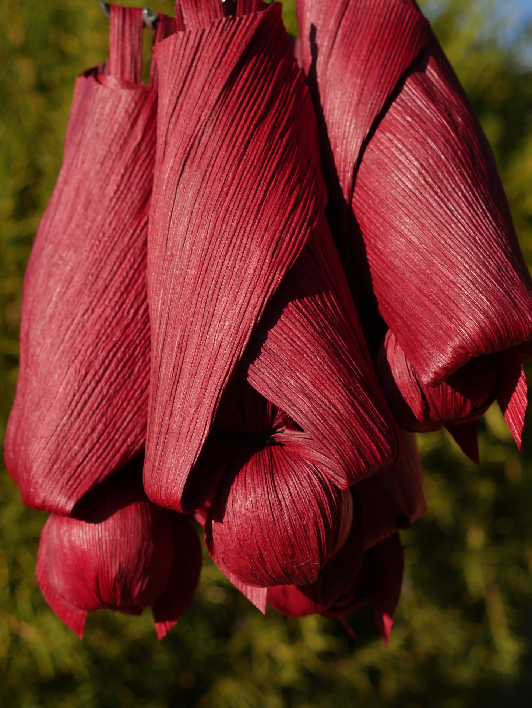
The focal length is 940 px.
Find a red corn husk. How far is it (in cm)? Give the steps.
Location: (90, 289)
Edges: (58, 512), (129, 9)
Size in pixels = √((129 − 58)² + (512 − 9)²) = 508 px
True size ≈ 12.0 cm
Depth = focal length × true size / size in pixels = 940 × 12.0 / 508 = 22.2 cm
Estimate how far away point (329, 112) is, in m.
0.218
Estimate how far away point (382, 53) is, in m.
0.215
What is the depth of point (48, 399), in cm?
22.0
